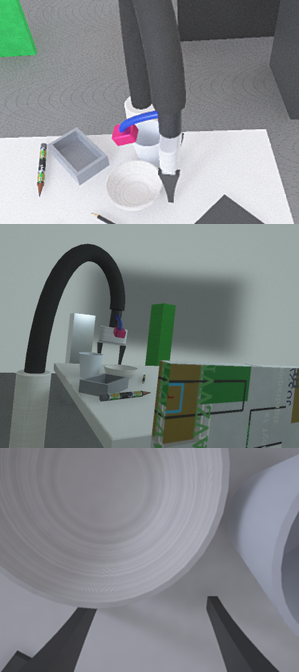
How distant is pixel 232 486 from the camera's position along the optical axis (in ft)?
0.454

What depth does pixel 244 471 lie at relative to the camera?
0.136m

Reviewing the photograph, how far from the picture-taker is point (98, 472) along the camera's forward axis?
0.130 metres

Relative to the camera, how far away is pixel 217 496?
0.340 feet

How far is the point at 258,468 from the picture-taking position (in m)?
0.136

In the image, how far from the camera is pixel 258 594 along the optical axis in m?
0.161

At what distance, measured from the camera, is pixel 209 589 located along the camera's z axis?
15.9 cm

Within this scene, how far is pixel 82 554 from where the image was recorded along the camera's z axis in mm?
136

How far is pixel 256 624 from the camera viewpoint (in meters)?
0.169
